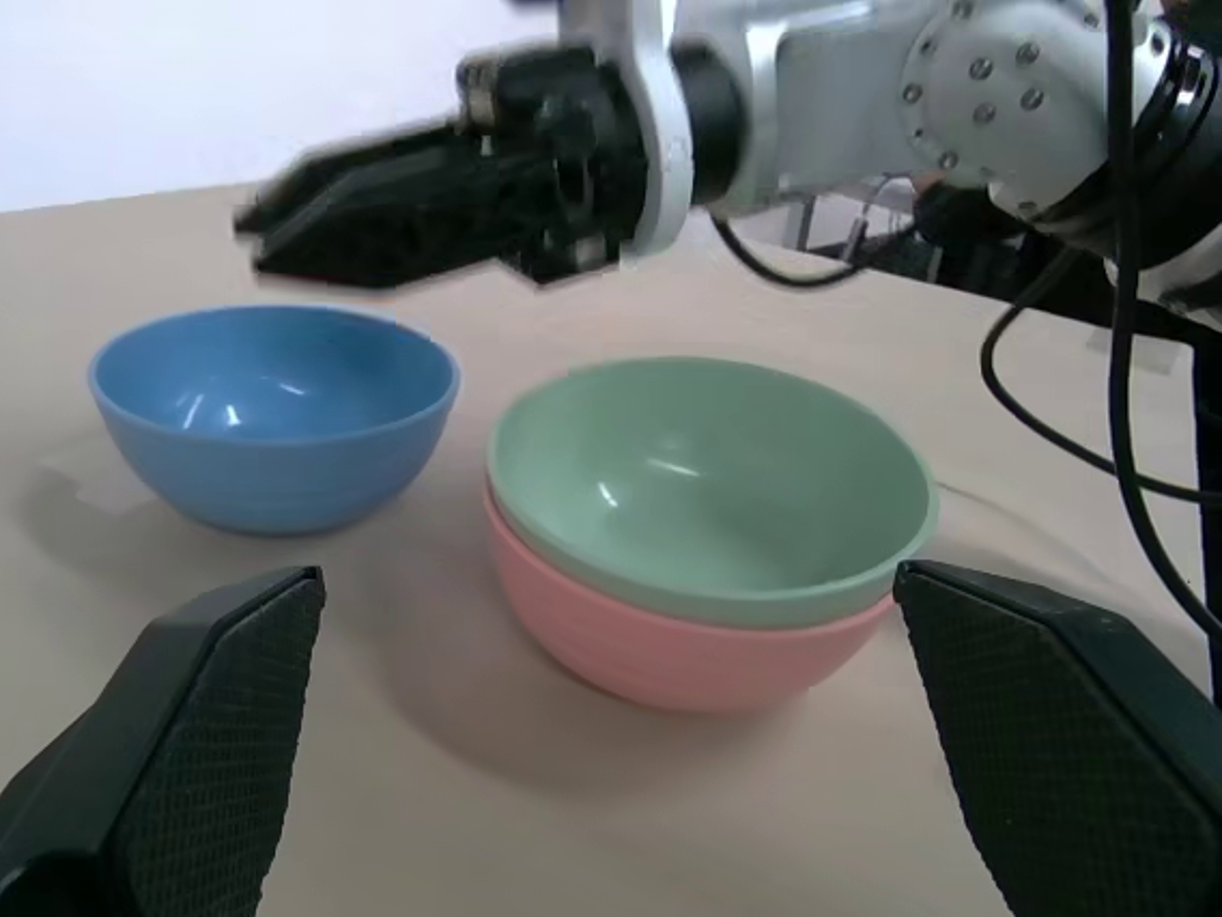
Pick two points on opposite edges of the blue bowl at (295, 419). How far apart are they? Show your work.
Physical size ≈ 10.8 cm
Endpoints: (106, 419), (444, 419)
Size in pixels = 444 − 106 = 338 px
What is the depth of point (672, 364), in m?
0.31
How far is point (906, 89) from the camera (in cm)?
23.6
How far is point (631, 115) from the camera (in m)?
0.22
